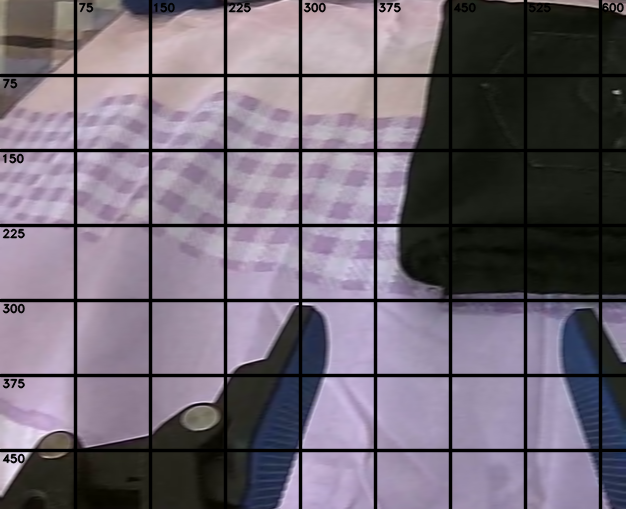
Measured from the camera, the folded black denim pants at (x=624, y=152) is 23.7 cm away.
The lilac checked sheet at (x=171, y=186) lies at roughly 32.8 cm from the camera.
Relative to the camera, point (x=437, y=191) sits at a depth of 25.7 cm.
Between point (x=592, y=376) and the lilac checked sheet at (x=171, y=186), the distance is 29.0 cm.
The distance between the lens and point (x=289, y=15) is 45.8 cm.
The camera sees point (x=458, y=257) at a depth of 23.4 cm.
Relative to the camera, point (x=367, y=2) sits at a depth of 45.0 cm.
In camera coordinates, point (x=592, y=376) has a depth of 8.7 cm.
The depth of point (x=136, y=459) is 8.3 cm.
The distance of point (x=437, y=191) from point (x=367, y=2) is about 28.3 cm.
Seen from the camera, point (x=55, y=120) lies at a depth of 43.4 cm.
